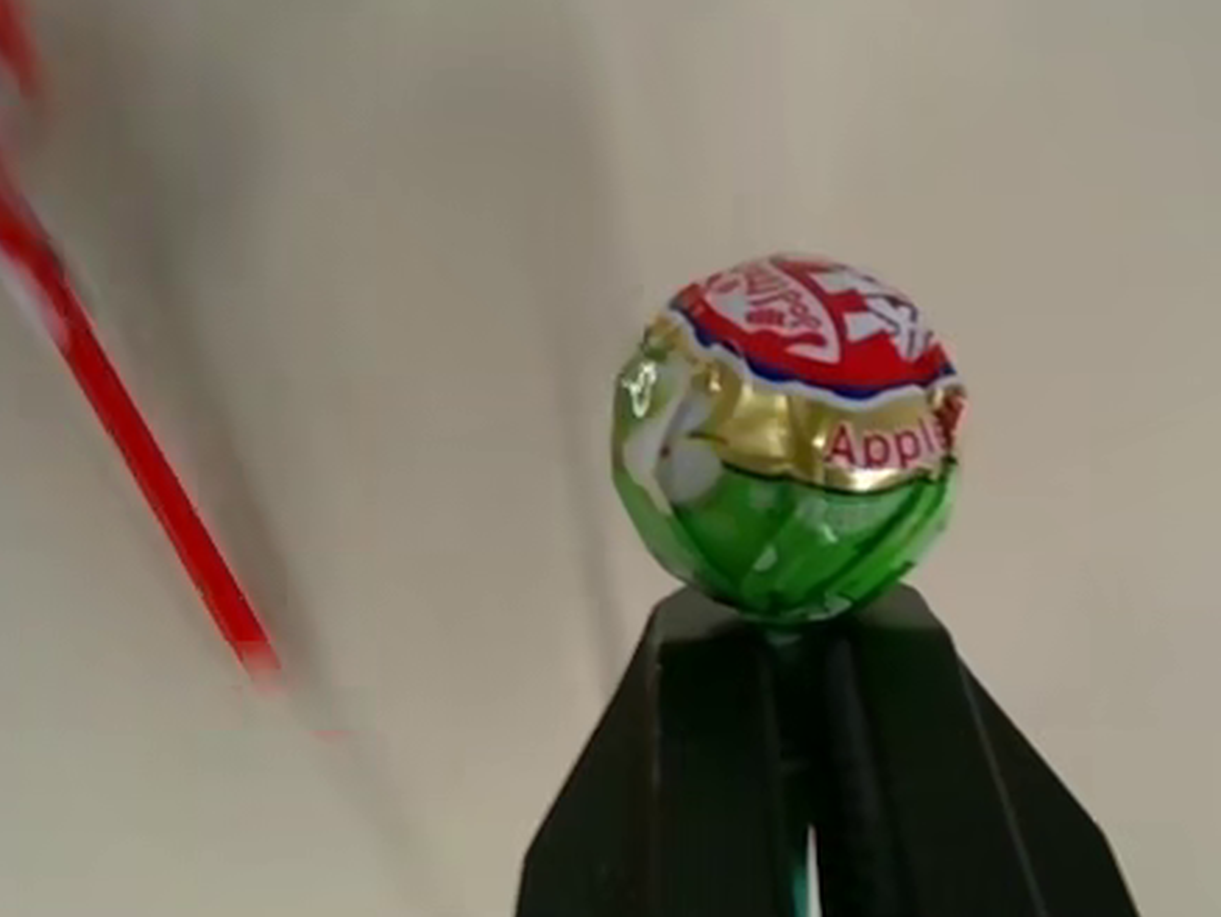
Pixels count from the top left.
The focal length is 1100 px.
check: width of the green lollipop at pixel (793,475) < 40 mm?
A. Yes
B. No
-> A.
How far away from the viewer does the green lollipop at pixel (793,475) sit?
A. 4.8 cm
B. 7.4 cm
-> B.
